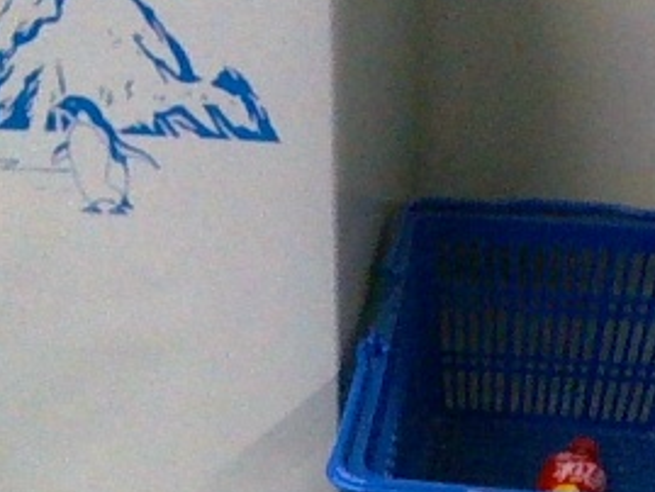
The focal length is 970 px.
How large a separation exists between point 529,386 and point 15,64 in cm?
60.5

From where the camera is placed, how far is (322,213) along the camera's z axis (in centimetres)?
67.7

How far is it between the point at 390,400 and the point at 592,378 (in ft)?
1.102

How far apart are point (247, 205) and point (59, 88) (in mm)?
143

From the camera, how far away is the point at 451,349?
39.66 inches

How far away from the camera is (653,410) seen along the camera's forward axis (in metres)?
1.001

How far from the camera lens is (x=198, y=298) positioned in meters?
0.718

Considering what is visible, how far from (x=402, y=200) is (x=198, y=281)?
33.9 centimetres

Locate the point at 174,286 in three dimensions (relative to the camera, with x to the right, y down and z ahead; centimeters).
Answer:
(-11.1, 3.1, 71.7)

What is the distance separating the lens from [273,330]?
721 mm

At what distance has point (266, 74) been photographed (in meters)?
0.640

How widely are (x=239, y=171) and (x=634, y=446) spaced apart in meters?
0.552

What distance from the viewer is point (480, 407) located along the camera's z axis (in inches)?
40.51

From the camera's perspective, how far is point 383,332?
769mm

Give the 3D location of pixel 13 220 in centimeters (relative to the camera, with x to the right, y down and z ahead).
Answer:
(-22.3, -1.6, 71.2)

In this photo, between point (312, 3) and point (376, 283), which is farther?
point (376, 283)

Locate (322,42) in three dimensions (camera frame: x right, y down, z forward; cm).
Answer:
(-0.2, -12.5, 62.7)

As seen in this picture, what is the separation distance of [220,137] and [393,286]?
227 mm

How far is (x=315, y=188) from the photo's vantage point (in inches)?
26.35
